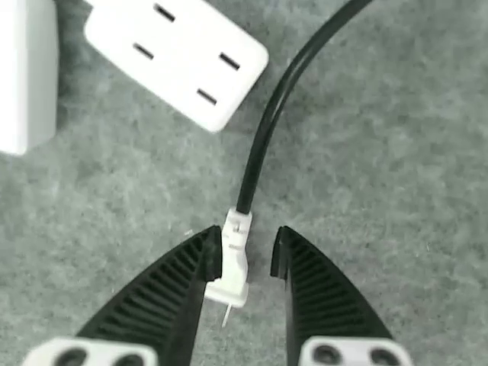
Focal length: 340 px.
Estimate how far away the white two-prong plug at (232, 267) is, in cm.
13.5
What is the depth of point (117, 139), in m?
0.128
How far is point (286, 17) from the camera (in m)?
0.113
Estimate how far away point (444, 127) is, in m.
0.126
